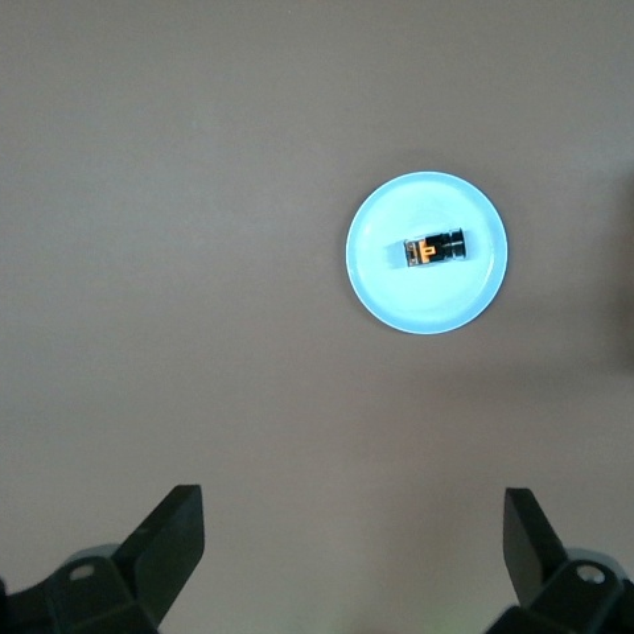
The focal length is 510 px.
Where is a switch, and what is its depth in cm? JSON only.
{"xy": [432, 248], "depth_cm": 56.9}
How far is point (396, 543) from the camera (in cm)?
66.3
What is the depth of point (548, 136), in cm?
58.9
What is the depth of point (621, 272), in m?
0.611
